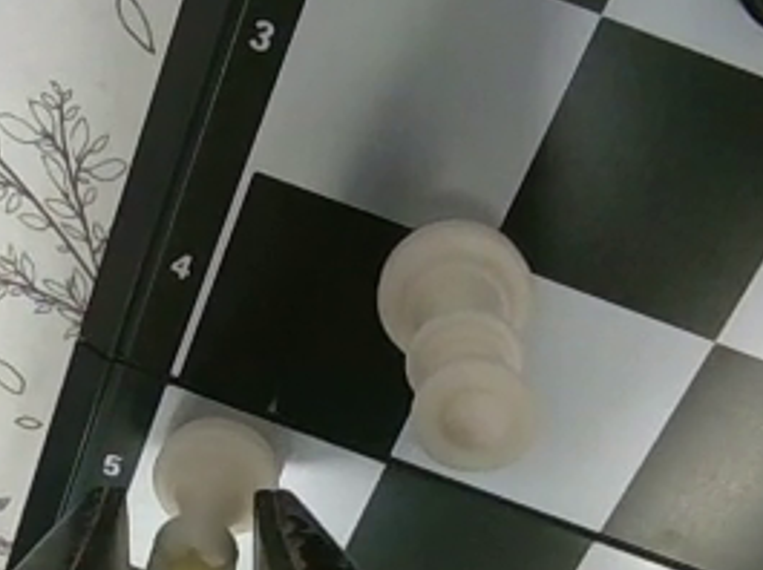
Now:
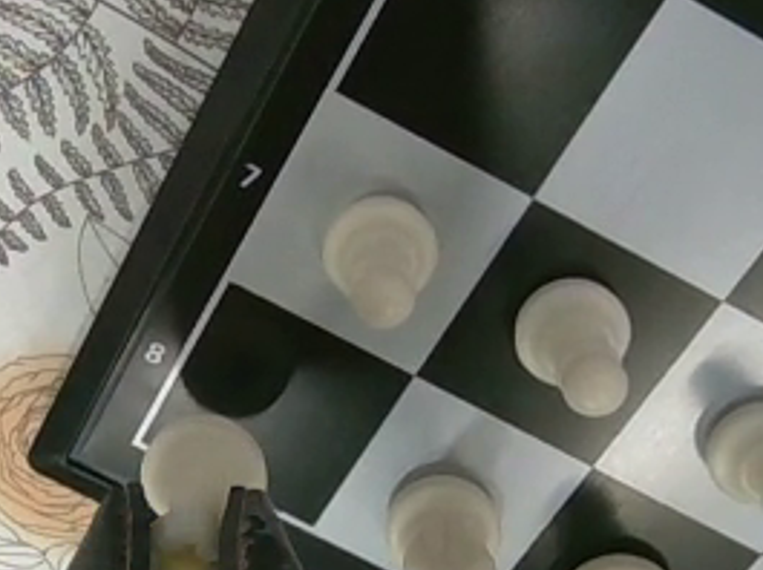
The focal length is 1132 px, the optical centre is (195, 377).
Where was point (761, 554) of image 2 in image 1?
out of view
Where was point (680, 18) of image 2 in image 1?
out of view
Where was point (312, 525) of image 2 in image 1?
out of view
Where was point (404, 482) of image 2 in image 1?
out of view
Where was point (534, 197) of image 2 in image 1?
out of view
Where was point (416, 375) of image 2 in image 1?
out of view
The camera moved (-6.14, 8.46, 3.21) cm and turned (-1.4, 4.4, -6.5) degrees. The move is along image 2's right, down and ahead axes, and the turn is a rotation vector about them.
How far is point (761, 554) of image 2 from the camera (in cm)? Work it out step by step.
Match in image 1: out of view, so can't triangulate
Estimated depth ≈ 17.7 cm
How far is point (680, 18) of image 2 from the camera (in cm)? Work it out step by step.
Match in image 1: out of view, so can't triangulate
Estimated depth ≈ 14.4 cm
